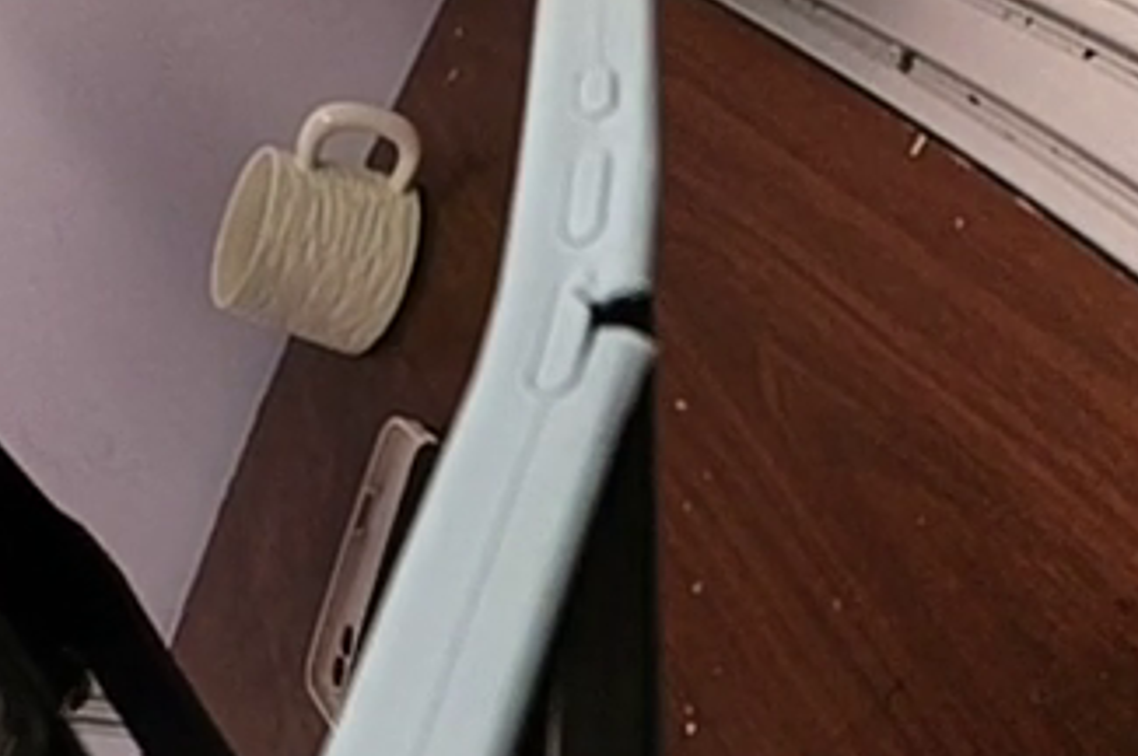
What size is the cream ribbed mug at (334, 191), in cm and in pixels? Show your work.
True size ≈ 12.3 cm
Opposite edges: (288, 331), (363, 105)
Apparent size = sqrt((363 - 288)^2 + (331 - 105)^2) = 238 px
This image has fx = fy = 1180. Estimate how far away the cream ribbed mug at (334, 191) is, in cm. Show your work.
Depth = focal length * true size / apparent size = 1180 * 12.3 / 238 = 61.0 cm
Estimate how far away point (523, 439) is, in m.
0.082
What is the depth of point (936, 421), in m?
0.302
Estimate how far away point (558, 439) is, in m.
0.082
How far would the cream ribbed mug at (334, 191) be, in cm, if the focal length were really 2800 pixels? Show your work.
Depth = focal length * true size / apparent size = 2800 * 12.3 / 238 = 144.7 cm
